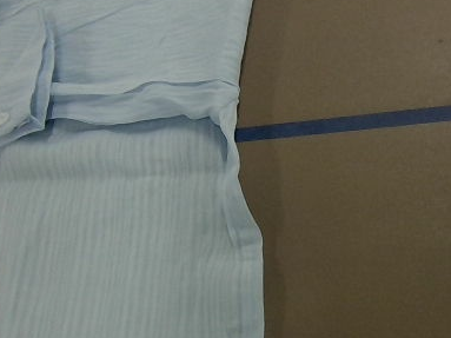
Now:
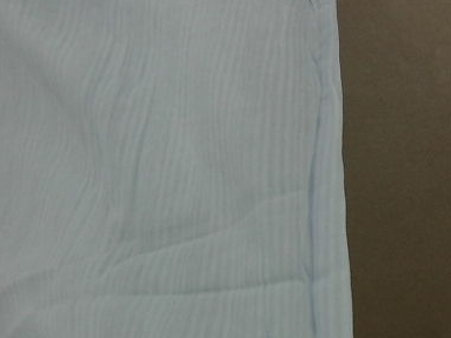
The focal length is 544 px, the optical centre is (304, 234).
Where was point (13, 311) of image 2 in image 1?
out of view
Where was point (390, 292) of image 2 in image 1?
out of view
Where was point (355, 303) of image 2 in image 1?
out of view
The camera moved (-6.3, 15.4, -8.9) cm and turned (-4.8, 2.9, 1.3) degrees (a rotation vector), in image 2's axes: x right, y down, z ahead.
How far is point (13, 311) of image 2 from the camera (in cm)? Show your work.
Same point in image 1: out of view, so can't triangulate
Depth: about 29.4 cm
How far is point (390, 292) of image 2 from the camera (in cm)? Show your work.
Same point in image 1: out of view, so can't triangulate
Depth: about 32.0 cm
